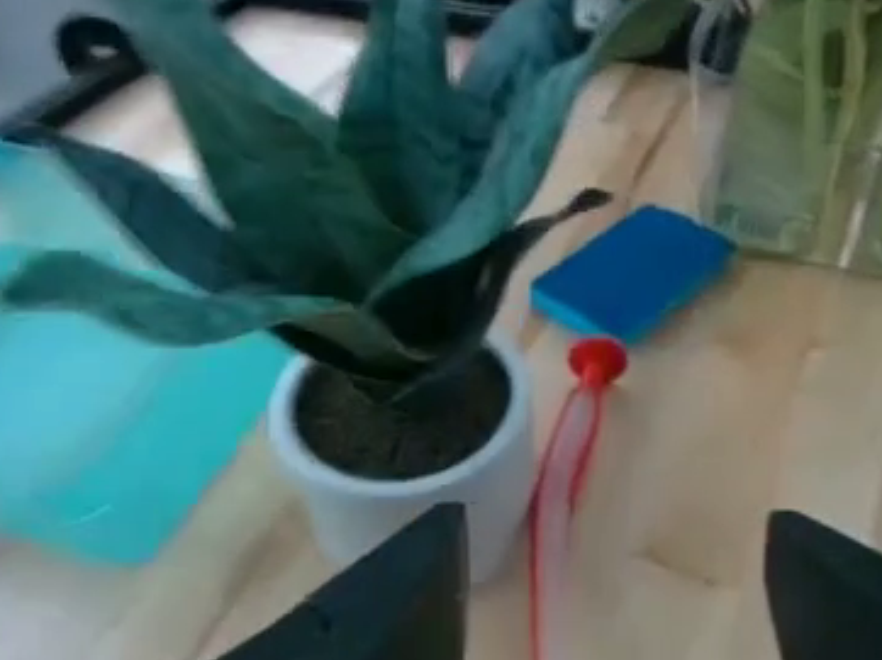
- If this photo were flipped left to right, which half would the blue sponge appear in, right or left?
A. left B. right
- A
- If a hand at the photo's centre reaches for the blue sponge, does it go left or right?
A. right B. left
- A
